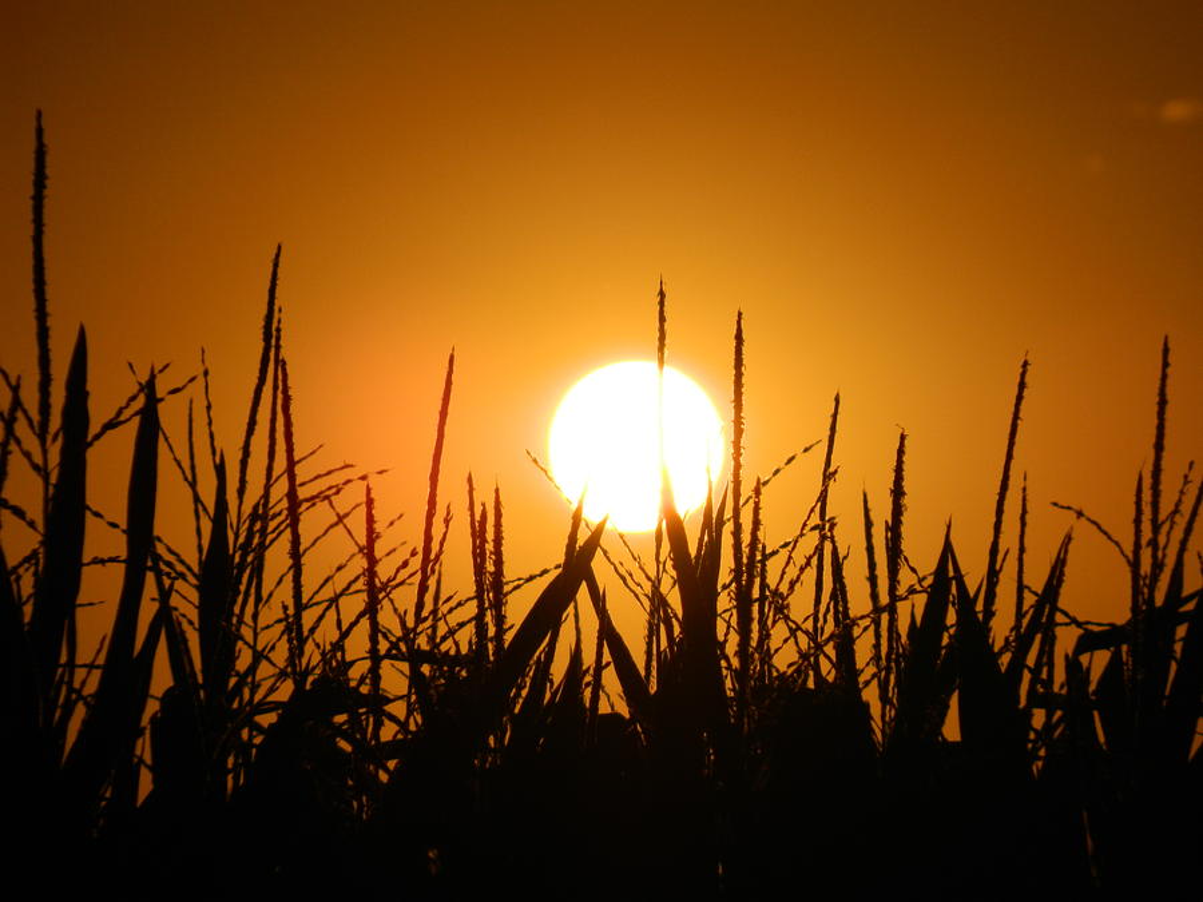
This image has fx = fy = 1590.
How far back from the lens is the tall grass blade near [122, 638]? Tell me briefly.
In this image, the depth of the tall grass blade near [122, 638] is roughly 5.8 feet.
